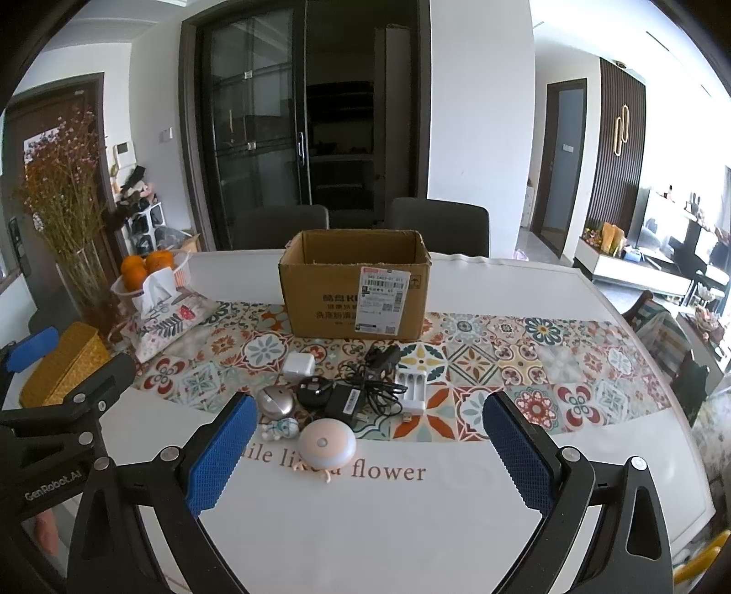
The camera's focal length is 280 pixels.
> Hey, how wide's the brown cardboard box at [320, 277]?
23.3cm
> How distant is the brown cardboard box at [320, 277] from the patterned table runner at [572, 374]?
48.3cm
> How far into the scene is the brown cardboard box at [320, 277], counting from the camera?
42.8cm
